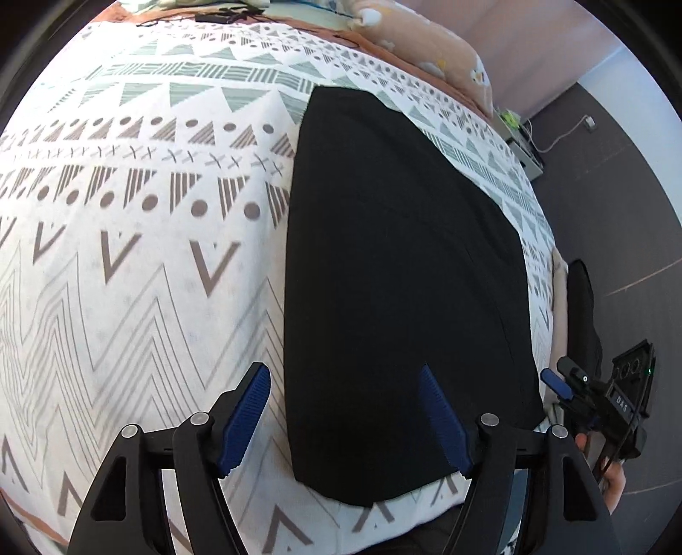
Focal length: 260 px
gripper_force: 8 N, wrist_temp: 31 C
(1) Looking at this photo, what's the depth of the patterned bedspread at (128, 255)? [inches] Answer in JSON.
Solution: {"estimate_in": 5.6}
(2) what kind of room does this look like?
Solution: It looks like a bedroom, with the camera looking down at a bed.
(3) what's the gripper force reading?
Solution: The gripper force reads 8 N.
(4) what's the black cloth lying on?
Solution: The black cloth is lying on a white bedspread with a geometric pattern.
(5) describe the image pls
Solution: A wrist-camera view of a piece of black fabric spread out on a patterned bed, with black gripper fingers with blue pads at the bottom and another gripper held by a hand at the right.
(6) I need the actual distance from the patterned bedspread at (128, 255) to the point at (152, 303), not the on-screen one. [inches] Answer in JSON.
Solution: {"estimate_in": 1.7}
